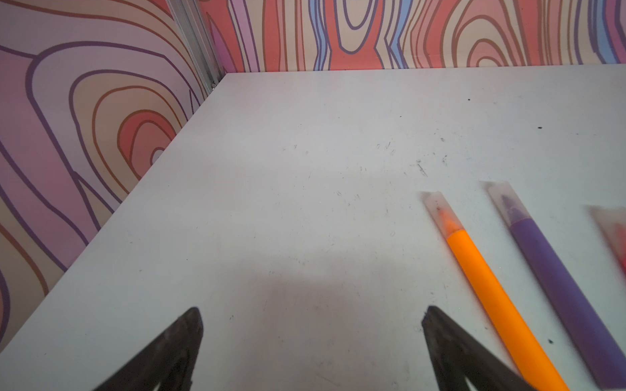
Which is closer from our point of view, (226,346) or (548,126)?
(226,346)

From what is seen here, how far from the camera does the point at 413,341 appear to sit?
0.465 feet

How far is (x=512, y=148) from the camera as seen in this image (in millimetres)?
230

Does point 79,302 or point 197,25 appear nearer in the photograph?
point 79,302

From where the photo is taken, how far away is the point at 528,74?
0.31m

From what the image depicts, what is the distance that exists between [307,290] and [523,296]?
0.474 feet

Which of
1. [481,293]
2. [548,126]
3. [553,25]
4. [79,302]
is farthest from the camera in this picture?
[553,25]

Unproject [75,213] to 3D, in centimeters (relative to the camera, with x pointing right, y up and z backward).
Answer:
(-26.3, -1.8, -24.9)

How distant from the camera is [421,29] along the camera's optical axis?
1.135ft

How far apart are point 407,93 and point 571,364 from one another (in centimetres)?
29.0

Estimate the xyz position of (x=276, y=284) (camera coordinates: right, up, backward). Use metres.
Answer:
(-0.027, -0.063, -0.171)

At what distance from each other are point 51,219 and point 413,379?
0.35m

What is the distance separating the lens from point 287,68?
1.385 ft

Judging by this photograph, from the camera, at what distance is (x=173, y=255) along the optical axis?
0.20 meters

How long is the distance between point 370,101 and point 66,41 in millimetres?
346

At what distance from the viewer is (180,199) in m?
0.23

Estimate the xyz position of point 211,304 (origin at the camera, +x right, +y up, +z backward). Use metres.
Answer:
(-0.075, -0.076, -0.167)

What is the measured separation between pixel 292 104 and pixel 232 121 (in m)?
0.09

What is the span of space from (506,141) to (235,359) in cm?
30.8

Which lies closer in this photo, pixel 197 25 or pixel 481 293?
pixel 481 293

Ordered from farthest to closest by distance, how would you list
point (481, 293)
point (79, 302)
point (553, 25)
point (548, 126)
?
point (553, 25)
point (548, 126)
point (79, 302)
point (481, 293)

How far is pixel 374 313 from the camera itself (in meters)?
0.15

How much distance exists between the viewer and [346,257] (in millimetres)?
179
